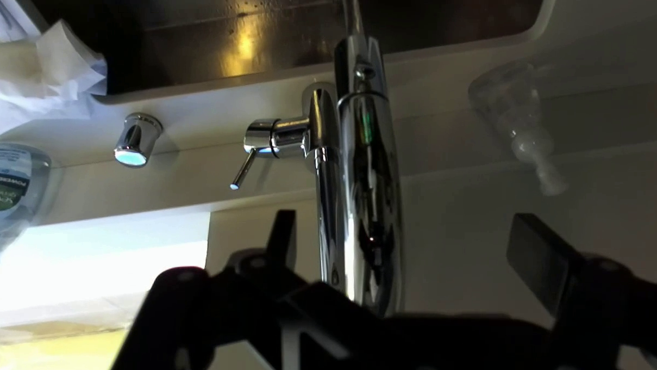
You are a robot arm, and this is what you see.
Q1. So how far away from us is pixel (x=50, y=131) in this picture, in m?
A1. It's 0.532 m away.

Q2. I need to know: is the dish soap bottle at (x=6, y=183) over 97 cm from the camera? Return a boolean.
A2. False

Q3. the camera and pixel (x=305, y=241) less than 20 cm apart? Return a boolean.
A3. False

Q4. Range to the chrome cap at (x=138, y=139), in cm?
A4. I'd estimate 51.0 cm.

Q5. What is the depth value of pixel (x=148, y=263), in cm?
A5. Close to 64.5 cm.

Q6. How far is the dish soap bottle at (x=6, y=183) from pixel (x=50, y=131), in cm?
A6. Best guess: 8.4 cm.

